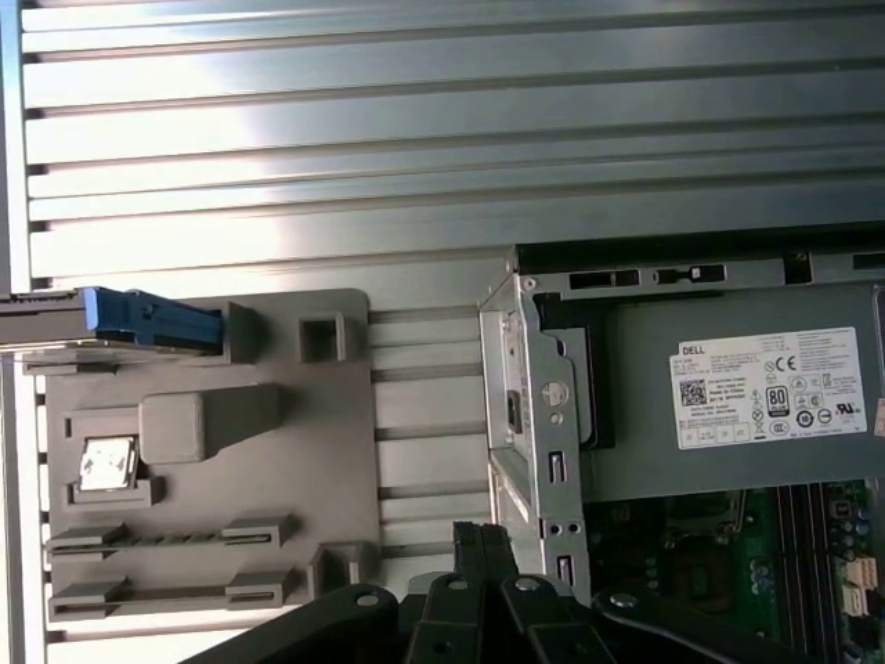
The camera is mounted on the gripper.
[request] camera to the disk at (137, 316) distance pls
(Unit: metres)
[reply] approx. 0.234 metres
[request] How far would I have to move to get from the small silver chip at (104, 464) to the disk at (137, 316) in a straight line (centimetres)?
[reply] approx. 17.5 centimetres
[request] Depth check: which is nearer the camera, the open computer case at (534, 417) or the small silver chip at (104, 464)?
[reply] the open computer case
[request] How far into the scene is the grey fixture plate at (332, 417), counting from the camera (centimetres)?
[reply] approx. 36.8 centimetres
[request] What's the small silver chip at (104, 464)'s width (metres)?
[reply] approx. 0.034 metres
